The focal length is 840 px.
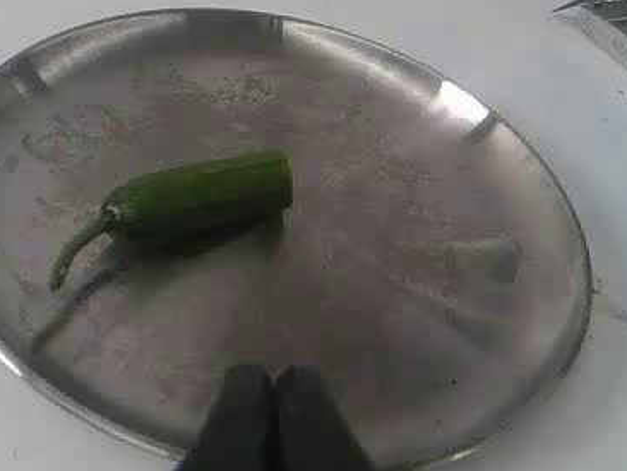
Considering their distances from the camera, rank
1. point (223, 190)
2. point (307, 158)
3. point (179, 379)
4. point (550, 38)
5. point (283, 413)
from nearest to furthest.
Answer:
point (283, 413) < point (179, 379) < point (223, 190) < point (307, 158) < point (550, 38)

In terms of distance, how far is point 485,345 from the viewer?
317 mm

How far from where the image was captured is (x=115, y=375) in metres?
0.272

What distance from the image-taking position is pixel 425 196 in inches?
14.71

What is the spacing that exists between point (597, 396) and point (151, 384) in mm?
160

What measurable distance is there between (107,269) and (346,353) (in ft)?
0.299

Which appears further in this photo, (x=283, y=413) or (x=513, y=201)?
(x=513, y=201)

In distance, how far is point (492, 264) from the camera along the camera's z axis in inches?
13.81

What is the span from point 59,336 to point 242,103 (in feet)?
0.519

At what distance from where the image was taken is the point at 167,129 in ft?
1.200

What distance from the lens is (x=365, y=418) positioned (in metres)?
0.281

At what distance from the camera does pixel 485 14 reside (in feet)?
1.695

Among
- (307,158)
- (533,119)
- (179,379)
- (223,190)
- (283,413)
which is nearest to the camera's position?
(283,413)

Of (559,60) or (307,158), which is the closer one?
(307,158)

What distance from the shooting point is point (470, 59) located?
18.68 inches

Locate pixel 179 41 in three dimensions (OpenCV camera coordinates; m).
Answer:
(-0.066, -0.095, 0.409)

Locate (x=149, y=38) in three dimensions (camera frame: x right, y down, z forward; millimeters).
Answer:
(-79, -96, 402)

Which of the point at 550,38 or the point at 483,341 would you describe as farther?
the point at 550,38

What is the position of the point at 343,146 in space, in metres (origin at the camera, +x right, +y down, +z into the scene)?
(0.014, -0.041, 0.387)

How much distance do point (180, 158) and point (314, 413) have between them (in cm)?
26.3

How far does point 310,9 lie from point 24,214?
230 mm

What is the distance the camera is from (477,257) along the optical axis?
352mm

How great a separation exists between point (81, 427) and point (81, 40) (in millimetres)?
201
